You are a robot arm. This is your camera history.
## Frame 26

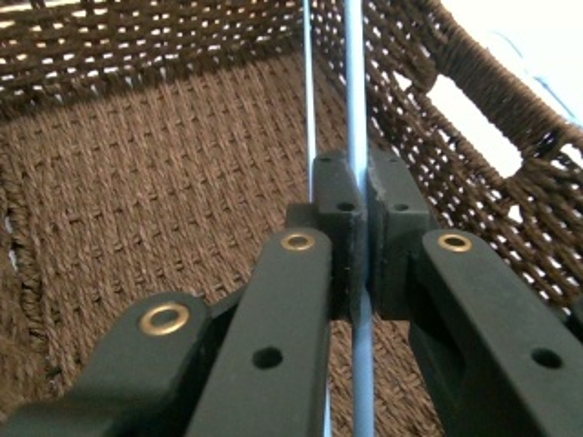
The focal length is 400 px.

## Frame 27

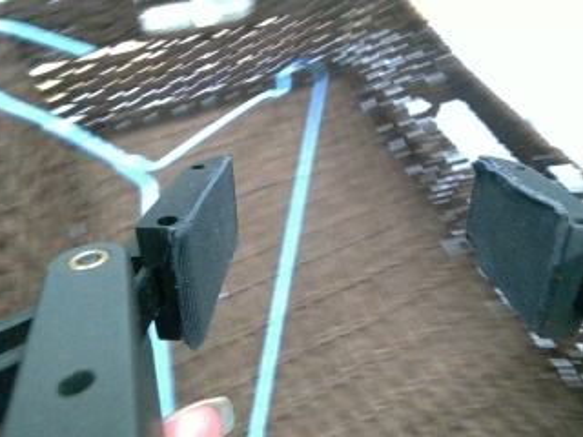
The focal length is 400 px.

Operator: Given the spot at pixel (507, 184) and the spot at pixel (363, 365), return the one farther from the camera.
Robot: The spot at pixel (363, 365)
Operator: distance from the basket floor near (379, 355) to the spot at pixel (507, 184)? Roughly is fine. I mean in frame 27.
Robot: 17cm
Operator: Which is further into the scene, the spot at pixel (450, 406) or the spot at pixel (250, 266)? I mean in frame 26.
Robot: The spot at pixel (250, 266)
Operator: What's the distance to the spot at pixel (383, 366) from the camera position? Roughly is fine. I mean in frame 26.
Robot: 22cm
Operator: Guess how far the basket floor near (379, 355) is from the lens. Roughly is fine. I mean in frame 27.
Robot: 24cm
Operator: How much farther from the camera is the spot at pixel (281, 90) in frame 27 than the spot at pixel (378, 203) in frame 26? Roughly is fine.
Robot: 28cm
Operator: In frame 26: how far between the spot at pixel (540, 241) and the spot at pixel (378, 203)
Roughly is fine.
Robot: 17cm
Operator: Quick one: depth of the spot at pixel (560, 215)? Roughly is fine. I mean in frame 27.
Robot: 7cm
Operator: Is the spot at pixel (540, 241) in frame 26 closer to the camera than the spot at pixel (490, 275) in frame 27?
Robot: No
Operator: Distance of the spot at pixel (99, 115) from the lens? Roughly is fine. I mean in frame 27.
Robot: 33cm
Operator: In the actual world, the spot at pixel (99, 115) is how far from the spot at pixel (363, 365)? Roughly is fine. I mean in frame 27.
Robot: 28cm
